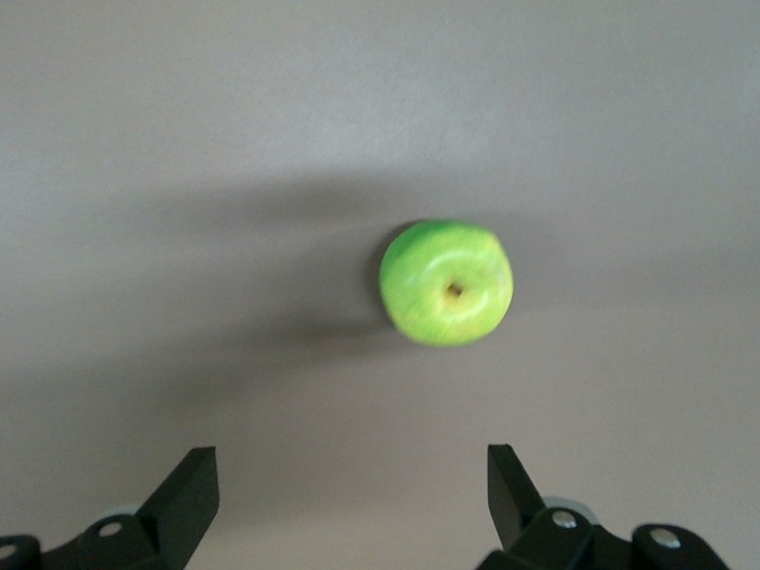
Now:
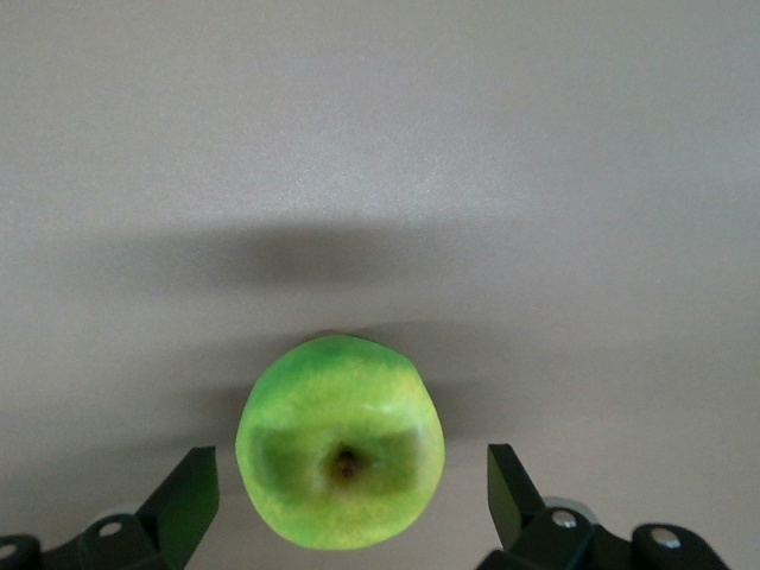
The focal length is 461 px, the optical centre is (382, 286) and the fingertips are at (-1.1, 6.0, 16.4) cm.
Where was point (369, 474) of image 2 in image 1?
[470, 294]
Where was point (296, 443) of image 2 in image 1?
[428, 275]
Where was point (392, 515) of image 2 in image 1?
[485, 319]
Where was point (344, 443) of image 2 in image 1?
[456, 275]
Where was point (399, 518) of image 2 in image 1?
[488, 321]
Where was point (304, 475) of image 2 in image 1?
[432, 295]
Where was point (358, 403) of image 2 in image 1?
[464, 250]
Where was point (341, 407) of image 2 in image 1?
[454, 253]
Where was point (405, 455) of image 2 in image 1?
[492, 282]
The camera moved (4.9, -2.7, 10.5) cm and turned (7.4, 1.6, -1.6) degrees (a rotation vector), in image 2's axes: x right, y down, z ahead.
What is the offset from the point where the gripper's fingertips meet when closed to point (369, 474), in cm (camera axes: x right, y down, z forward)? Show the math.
In image 1: (470, 294)
Lens distortion: small
Without the rotation = (470, 294) rotated by (-7.4, -1.6, 1.6) degrees = (457, 356)
Disparity in y = 356 − 474 = -118 px
Pixels from centre = 356 − 286 = 70 px
Depth = (focal length × move down − pixels from centre × move ahead) ÷ disparity = (461 × (-2.7) − 70 × 10.5) ÷ (-118) = (-1244.7 − 735) ÷ (-118) = -1979.7 ÷ (-118) = 16.8 cm
Right of the camera = (x − centre x) × depth ÷ focal length = (369 − 382) × 16.8 ÷ 461 = -0.5 cm
Down from the camera = (y − centre y) × depth ÷ focal length = (474 − 286) × 16.8 ÷ 461 = 6.9 cm
Offset = (right, down, depth) − fingertips = (-0.5, 6.9, 16.8) − (-1.1, 6.0, 16.4) = (0.6, 0.9, 0.4) cm
Between the fingers? yes
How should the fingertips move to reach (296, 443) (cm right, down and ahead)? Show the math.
In image 1: (428, 275)
Lens distortion: small
Without the rotation = (428, 275) rotated by (-7.4, -1.6, 1.6) degrees = (415, 336)
Disparity in x = 415 − 296 = 119 px
Pixels from centre = 415 − 382 = 33 px
Depth = (focal length × move right − pixels from centre × move ahead) ÷ disparity = (461 × 4.9 − 33 × 10.5) ÷ 119 = (2258.9 − 346.5) ÷ 119 = 1912.4 ÷ 119 = 16.1 cm
Right of the camera = (x − centre x) × depth ÷ focal length = (296 − 382) × 16.1 ÷ 461 = -3.0 cm
Down from the camera = (y − centre y) × depth ÷ focal length = (443 − 286) × 16.1 ÷ 461 = 5.5 cm
Offset = (right, down, depth) − fingertips = (-3.0, 5.5, 16.1) − (-1.1, 6.0, 16.4) = (-1.9, -0.5, -0.3) cm
Between the fingers? yes
